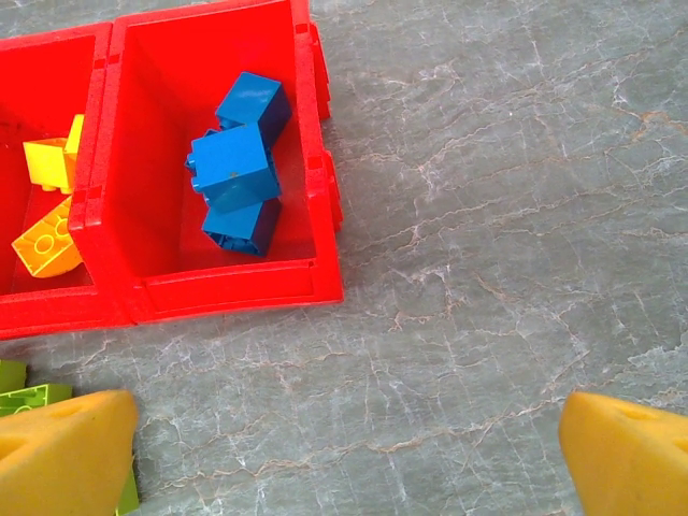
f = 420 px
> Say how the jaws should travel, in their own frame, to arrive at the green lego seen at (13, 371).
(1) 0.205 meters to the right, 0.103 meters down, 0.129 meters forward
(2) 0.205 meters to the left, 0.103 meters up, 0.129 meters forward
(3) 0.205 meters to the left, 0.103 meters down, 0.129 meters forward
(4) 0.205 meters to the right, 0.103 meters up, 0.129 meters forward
(3) 0.205 meters to the left, 0.103 meters down, 0.129 meters forward
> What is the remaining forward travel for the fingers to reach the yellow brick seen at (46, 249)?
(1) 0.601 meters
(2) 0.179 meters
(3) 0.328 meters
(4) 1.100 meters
(2) 0.179 meters
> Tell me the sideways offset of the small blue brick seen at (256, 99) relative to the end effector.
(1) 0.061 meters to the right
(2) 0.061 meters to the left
(2) 0.061 meters to the left
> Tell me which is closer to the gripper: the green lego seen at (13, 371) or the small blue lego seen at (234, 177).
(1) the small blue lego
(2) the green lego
(1) the small blue lego
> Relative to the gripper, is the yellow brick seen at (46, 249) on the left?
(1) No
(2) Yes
(2) Yes
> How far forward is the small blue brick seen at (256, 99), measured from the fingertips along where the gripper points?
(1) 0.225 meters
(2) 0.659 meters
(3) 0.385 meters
(1) 0.225 meters
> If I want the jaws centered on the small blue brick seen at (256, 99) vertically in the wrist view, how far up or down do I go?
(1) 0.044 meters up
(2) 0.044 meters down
(1) 0.044 meters up
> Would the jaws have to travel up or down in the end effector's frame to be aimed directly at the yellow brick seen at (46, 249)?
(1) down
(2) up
(1) down
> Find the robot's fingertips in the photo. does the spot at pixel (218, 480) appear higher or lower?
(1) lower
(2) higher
(1) lower
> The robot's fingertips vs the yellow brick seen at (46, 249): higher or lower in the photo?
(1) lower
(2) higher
(1) lower
